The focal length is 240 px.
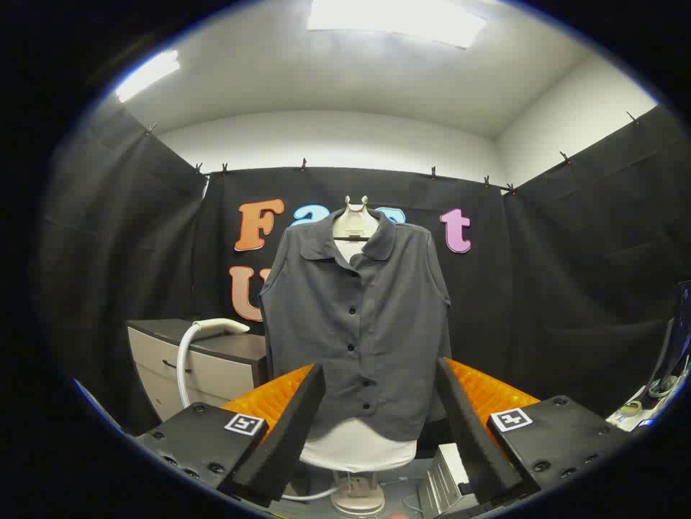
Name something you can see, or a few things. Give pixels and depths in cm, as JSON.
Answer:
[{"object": "cabinet", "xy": [215, 363], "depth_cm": 49.2}]

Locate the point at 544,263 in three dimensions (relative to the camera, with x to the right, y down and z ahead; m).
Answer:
(1.006, 0.010, 0.888)

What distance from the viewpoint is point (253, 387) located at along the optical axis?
0.481m

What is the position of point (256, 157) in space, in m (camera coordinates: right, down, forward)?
(-0.820, -1.029, 1.810)

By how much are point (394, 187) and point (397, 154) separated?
2.755 ft

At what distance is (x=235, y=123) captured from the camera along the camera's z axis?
195.0 cm

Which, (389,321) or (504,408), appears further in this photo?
(389,321)

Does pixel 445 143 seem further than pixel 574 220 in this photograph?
Yes

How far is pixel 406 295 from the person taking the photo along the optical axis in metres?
0.531

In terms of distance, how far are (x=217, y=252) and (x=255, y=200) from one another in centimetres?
43.2

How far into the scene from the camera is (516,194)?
1.184 metres

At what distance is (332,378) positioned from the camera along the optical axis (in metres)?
0.479

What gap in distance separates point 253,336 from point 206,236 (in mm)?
931

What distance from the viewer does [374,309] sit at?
0.529 metres

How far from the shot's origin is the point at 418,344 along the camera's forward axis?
0.479m

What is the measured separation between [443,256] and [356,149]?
1.371m

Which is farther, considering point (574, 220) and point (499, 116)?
point (499, 116)

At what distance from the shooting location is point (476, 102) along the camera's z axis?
1641 millimetres
